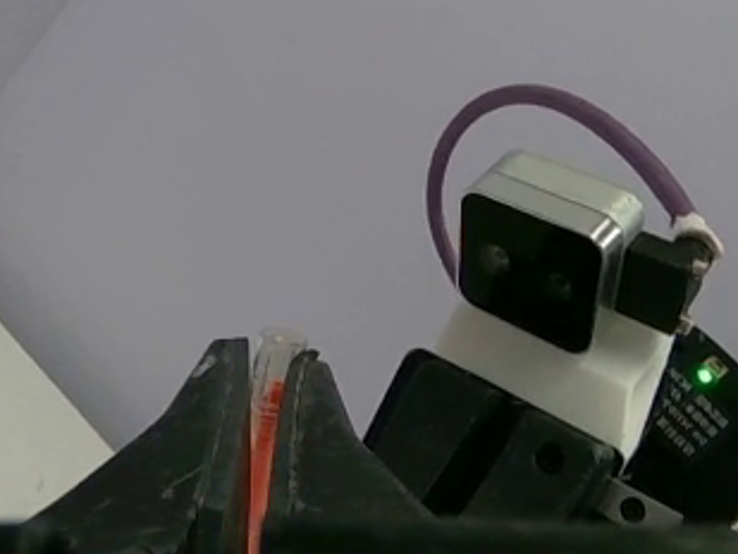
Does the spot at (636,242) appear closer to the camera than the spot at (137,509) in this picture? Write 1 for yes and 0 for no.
0
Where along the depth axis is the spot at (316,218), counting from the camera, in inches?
34.1 inches
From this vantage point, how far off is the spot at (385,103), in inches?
33.3 inches
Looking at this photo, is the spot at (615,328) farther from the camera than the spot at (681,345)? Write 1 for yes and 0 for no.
0
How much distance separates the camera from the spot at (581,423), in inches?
9.5 inches
